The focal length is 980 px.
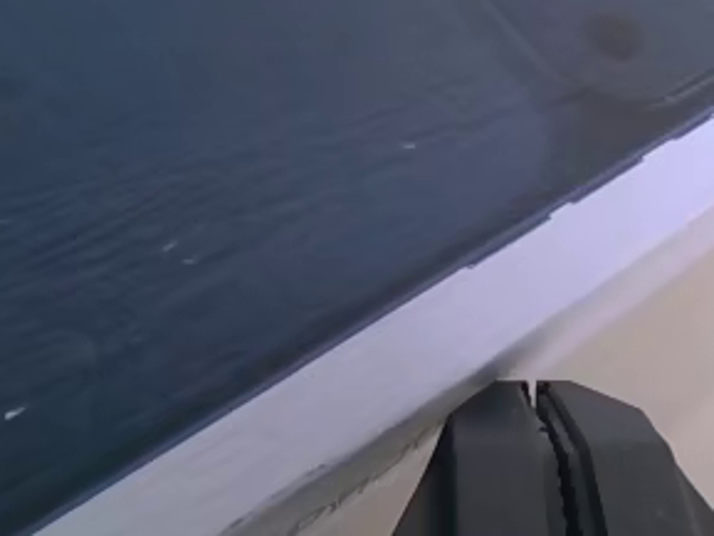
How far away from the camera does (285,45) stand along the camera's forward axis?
10.0 centimetres

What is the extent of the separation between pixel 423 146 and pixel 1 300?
0.041m

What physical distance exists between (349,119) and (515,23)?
24 mm

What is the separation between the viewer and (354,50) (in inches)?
3.99

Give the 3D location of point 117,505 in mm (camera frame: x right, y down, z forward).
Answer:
(-19, 19, 78)

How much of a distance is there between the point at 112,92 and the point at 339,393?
0.117 feet

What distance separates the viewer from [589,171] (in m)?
0.100

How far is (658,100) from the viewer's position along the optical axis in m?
0.106

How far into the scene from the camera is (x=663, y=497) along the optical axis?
0.070 m

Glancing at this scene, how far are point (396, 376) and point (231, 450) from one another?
0.63 inches

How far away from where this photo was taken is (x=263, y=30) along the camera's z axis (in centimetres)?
10.1

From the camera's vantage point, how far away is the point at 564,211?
97 mm

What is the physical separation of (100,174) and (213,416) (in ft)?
0.081

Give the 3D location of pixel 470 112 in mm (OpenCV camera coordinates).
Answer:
(12, -16, 100)

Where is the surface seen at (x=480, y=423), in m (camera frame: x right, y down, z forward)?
(0.011, 0.013, 0.083)

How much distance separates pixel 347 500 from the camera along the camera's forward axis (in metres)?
0.094

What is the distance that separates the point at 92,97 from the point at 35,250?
0.016 m

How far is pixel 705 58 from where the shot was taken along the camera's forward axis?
0.361 ft
